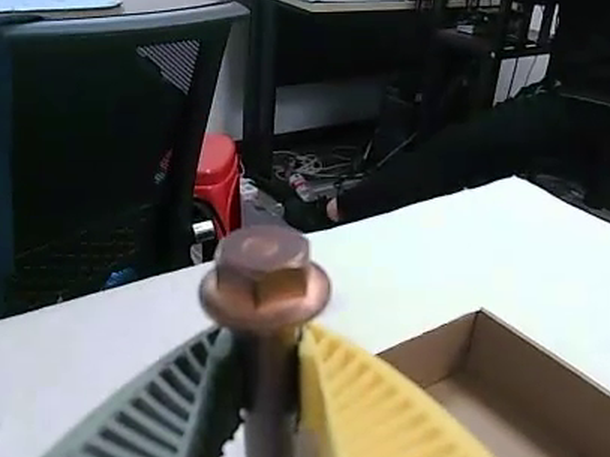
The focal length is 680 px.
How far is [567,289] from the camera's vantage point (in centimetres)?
69.5

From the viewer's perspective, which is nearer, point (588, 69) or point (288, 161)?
point (588, 69)

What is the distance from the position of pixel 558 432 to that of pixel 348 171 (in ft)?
6.88

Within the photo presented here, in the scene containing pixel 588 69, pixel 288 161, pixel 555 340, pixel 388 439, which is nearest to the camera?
pixel 388 439

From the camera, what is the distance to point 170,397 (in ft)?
0.33

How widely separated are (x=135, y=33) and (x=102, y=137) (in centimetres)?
13.3

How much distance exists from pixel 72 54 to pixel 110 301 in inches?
9.99

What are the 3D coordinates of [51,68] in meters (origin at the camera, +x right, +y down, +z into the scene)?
(-0.251, -0.159, 0.666)

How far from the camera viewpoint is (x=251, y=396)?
0.399ft

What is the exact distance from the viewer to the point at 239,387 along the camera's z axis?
0.12 metres

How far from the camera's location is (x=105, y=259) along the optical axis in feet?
3.04

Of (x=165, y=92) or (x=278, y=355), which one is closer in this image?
(x=278, y=355)

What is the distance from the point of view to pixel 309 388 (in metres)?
0.11

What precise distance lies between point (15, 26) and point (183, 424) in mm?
628

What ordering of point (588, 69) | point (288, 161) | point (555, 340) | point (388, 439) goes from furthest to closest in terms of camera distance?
point (288, 161) → point (588, 69) → point (555, 340) → point (388, 439)

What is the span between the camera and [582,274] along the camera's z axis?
724 mm

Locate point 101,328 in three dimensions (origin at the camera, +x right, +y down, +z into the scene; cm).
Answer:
(-17.4, 8.5, 58.3)

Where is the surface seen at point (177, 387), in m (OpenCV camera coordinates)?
(-0.019, 0.023, 0.101)

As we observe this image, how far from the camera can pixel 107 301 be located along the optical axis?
0.62 metres

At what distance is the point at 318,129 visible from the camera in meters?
2.85

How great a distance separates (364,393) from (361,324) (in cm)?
52.0

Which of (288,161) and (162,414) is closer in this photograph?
(162,414)

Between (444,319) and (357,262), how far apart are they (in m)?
0.12
